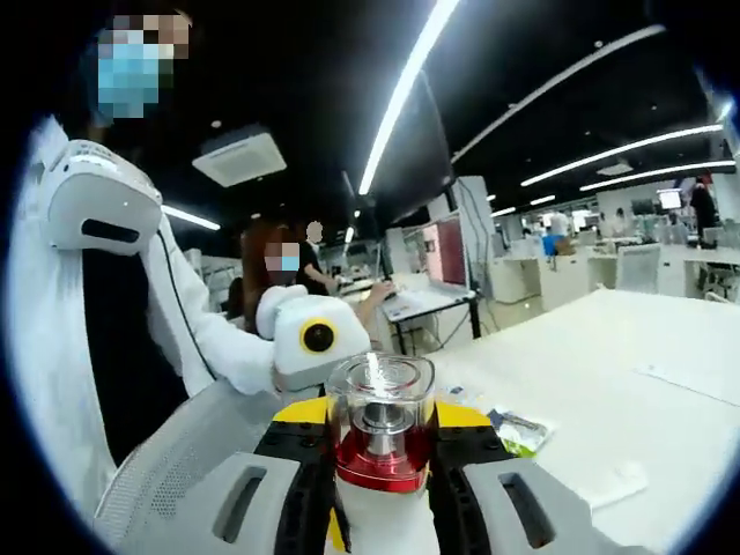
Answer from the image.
I want to know how far pixel (531, 224) is from the camera. Answer in centimeters. Number only.
450
Can you estimate how far pixel (489, 306) is from pixel (531, 224)? Answer in centimeters. Number only.
243
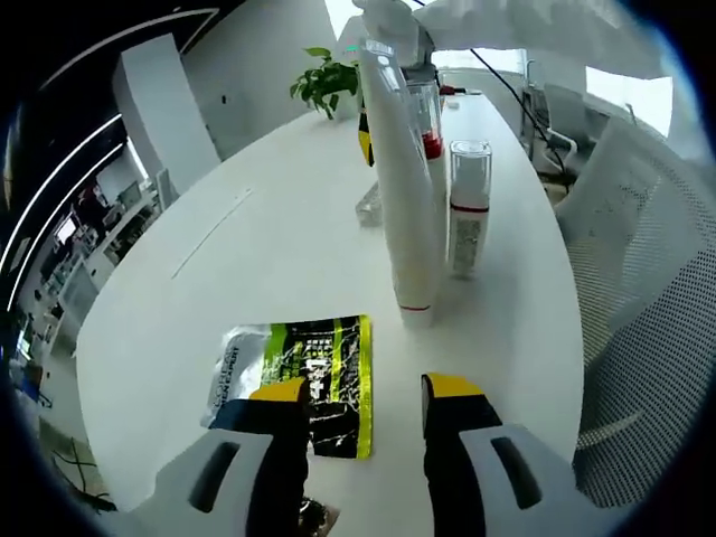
I want to know how far pixel (232, 180) is from the camera. Answer in centimeters. Number only.
61
Can you estimate how far pixel (226, 172) is from pixel (348, 380)? Answer in centimeters. Number only.
86
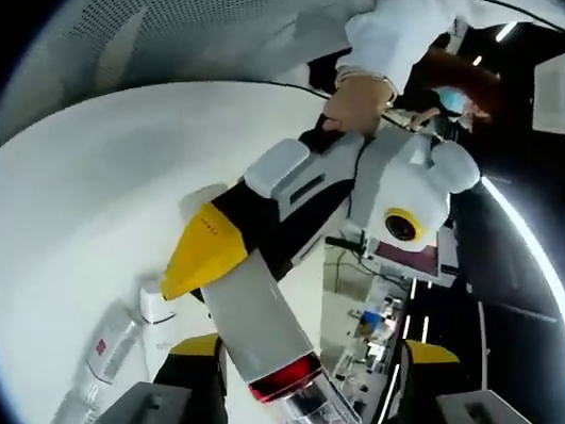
I want to know how far pixel (344, 351) is from the camera. Answer in centimeters. Number only.
224
Can you estimate how far pixel (276, 85) is from pixel (358, 206)? Answer in centimeters. Number only.
28
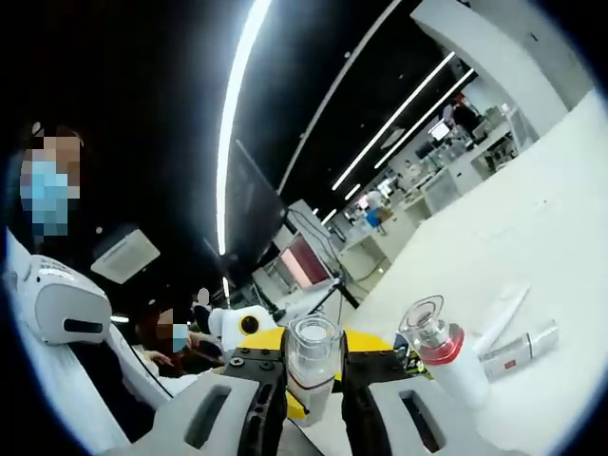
I want to know how far pixel (439, 107) is from the camera. Answer in centimeters. Number only.
370
Can you estimate how far pixel (439, 107) is from pixel (376, 255)? Answer in centimeters. Number only.
425
